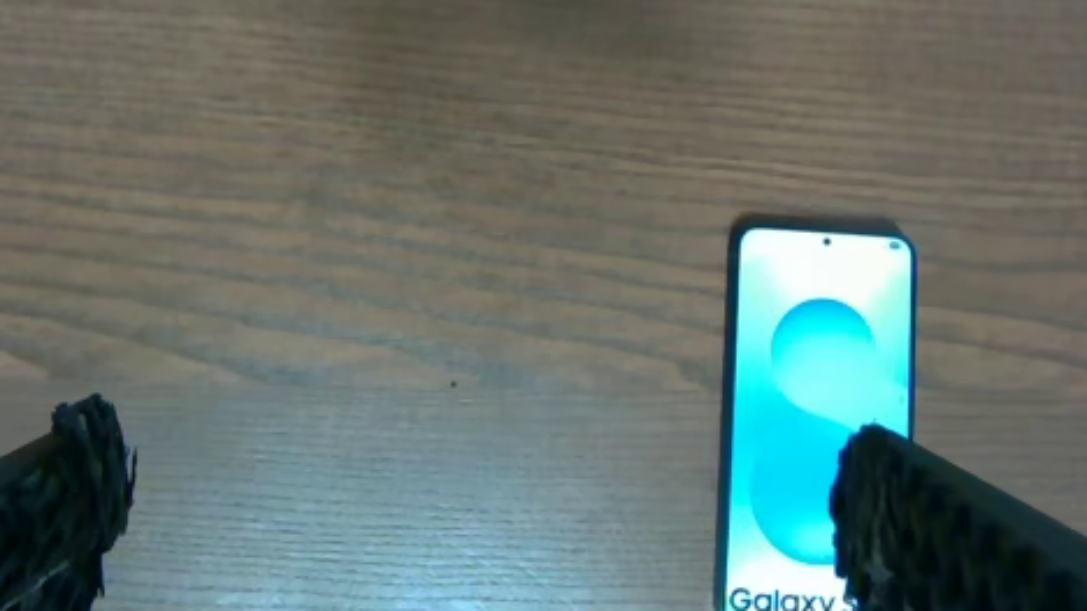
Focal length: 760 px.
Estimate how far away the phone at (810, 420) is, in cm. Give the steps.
Actual size ≈ 7.6 cm
Edge pixels: (723, 417), (911, 425)
Size in pixels = sqrt((911 - 723)^2 + (425 - 417)^2) = 188 px
Depth = focal length * actual size / size in pixels = 760 * 7.6 / 188 = 30.7 cm
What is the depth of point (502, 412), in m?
0.292
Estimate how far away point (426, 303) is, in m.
0.293
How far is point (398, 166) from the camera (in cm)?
29.7
